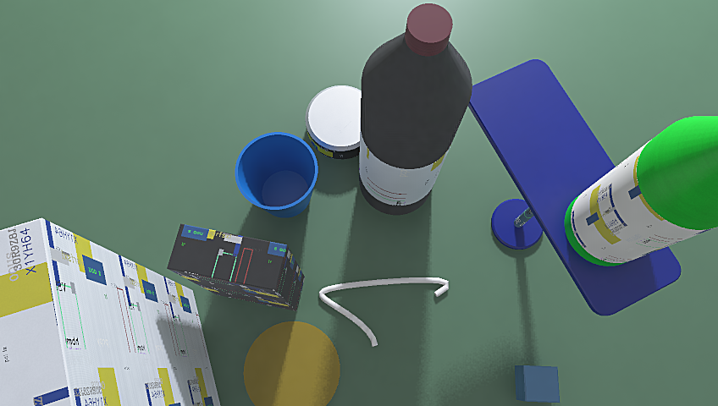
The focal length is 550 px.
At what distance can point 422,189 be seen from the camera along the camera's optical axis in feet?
1.848

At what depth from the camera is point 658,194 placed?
330 millimetres

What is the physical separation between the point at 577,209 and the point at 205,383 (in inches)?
15.33

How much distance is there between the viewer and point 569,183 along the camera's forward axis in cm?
47.9

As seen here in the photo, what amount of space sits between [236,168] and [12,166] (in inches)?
11.83

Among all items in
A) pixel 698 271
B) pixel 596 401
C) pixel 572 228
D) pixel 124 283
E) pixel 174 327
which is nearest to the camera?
pixel 124 283

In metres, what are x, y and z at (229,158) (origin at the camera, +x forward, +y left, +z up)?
(0.660, 0.157, 0.054)

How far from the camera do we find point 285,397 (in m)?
0.578

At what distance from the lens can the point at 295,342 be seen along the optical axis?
0.594 meters

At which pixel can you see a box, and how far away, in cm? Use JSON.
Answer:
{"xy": [238, 266], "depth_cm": 45.1}

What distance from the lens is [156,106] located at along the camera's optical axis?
26.76 inches

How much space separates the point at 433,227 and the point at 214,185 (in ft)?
0.868

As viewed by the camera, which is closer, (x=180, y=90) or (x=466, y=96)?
(x=466, y=96)

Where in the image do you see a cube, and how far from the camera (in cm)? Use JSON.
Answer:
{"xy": [537, 383], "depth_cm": 55.4}

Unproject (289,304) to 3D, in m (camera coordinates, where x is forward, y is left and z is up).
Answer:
(0.542, 0.068, -0.100)

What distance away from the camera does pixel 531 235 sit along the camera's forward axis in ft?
2.057

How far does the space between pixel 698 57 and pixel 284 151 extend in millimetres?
548

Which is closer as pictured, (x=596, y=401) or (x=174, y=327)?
(x=174, y=327)

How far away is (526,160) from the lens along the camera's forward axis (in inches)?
19.11

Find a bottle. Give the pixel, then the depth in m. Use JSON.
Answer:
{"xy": [411, 111], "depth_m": 0.405}
